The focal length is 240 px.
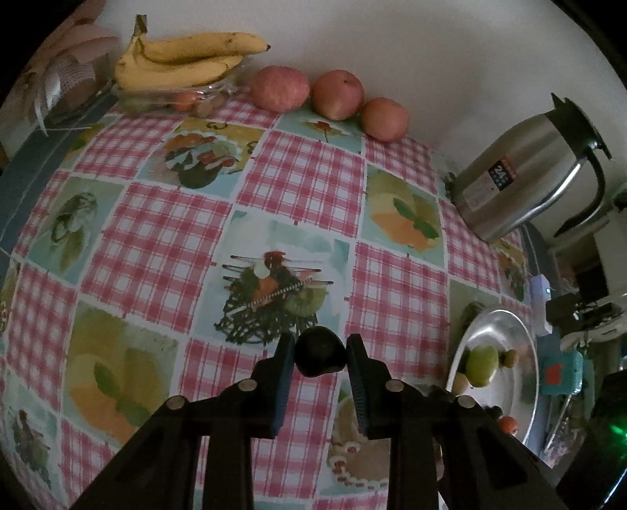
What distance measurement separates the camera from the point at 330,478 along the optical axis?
151 millimetres

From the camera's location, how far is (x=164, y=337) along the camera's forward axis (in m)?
0.155

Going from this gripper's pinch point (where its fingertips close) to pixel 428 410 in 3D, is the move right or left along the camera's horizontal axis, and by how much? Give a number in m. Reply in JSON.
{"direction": "right", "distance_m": 0.035}

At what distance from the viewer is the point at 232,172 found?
21.7 cm

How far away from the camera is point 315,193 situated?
235 millimetres

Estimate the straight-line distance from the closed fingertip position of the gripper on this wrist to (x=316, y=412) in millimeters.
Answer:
84

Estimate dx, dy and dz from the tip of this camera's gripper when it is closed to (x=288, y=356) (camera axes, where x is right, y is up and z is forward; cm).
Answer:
(-1.2, 0.0, -2.9)

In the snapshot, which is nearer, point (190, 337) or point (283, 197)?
point (190, 337)

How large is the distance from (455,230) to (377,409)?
299 mm

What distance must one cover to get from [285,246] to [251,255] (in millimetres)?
32

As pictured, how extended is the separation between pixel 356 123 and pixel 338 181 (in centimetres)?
14.9

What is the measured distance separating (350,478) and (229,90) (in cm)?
43.9

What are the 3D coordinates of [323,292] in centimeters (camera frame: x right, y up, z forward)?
(0.5, -1.4, 20.6)

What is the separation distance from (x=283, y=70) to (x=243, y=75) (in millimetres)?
66

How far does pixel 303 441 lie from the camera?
0.159 metres

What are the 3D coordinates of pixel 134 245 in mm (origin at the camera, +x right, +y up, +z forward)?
(-163, 27, 167)

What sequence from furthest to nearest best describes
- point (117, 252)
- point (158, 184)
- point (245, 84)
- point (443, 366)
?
1. point (245, 84)
2. point (443, 366)
3. point (158, 184)
4. point (117, 252)

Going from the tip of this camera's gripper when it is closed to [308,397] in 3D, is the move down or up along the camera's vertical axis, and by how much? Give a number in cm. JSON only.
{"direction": "down", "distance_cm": 6.1}

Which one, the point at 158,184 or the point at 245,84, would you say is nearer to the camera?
the point at 158,184

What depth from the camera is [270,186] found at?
22.4 cm

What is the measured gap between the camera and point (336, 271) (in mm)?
216

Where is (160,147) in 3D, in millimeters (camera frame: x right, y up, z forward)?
(-179, 146, 201)

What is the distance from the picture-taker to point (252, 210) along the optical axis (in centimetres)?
21.1

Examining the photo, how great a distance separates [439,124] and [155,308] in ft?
1.526

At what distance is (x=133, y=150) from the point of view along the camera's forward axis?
0.624ft

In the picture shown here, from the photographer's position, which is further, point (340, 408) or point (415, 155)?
point (415, 155)

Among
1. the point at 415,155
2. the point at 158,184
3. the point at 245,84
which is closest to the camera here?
the point at 158,184
